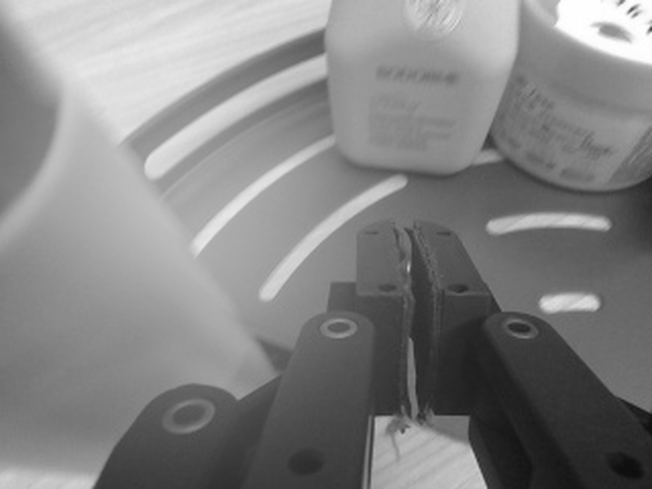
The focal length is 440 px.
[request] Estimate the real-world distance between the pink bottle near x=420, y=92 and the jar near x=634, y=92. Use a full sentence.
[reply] Going straight from the pink bottle near x=420, y=92 to the jar near x=634, y=92 covers 7.5 centimetres.
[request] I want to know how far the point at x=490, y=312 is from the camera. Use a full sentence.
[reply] The distance from the camera to the point at x=490, y=312 is 7.9 centimetres.
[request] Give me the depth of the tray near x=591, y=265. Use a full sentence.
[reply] Relative to the camera, the tray near x=591, y=265 sits at a depth of 17.8 centimetres.
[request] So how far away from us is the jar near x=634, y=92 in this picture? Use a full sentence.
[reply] Seen from the camera, the jar near x=634, y=92 lies at a depth of 14.7 centimetres.
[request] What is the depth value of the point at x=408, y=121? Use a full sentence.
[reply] Along the camera's viewing axis, the point at x=408, y=121 is 17.4 centimetres out.
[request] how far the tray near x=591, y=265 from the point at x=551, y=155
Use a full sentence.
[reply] Measured point to point, the tray near x=591, y=265 and the point at x=551, y=155 are 5.1 centimetres apart.
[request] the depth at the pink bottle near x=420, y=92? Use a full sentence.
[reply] In this image, the depth of the pink bottle near x=420, y=92 is roughly 16.0 centimetres.
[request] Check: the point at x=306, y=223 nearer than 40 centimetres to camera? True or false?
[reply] true
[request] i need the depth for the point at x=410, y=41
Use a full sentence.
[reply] Along the camera's viewing axis, the point at x=410, y=41 is 14.4 centimetres out.
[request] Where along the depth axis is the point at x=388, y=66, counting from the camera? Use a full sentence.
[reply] The camera sees the point at x=388, y=66 at a depth of 15.4 centimetres.
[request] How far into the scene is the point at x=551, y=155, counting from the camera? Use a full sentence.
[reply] The z-distance from the camera to the point at x=551, y=155 is 18.6 centimetres.
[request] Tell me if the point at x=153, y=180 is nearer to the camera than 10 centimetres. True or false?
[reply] false
